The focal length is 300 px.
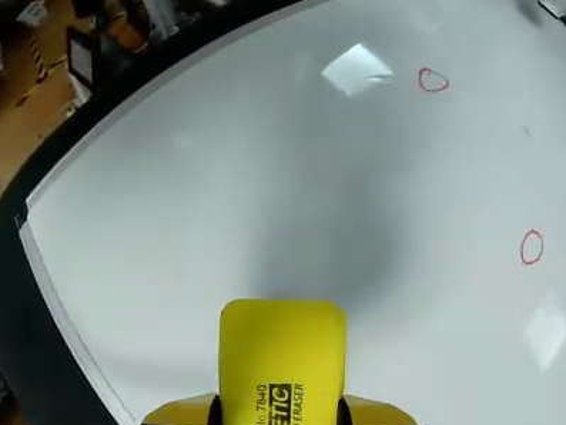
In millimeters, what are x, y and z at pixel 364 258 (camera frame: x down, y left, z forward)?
(30, -54, 194)

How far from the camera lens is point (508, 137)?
0.715 feet

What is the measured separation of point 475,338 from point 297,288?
0.464 feet

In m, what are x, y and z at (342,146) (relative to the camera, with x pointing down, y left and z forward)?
(-0.050, -0.043, 0.215)

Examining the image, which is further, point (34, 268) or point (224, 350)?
point (34, 268)

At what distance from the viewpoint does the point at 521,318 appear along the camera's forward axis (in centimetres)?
17.7

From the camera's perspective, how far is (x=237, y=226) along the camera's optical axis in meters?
0.202

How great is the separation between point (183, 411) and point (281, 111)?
0.206 m

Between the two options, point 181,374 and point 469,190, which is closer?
point 181,374

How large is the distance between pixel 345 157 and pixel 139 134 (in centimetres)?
16.6

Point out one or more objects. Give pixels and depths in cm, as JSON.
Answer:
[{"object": "flat yellow eraser", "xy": [281, 411], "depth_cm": 8.5}]

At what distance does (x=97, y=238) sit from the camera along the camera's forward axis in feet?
0.671

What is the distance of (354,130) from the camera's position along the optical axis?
0.716 ft

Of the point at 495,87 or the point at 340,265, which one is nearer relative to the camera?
the point at 340,265

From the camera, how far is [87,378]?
0.176 meters

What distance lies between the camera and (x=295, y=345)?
0.307ft

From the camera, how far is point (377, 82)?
231mm

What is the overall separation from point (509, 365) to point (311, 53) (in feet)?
1.017
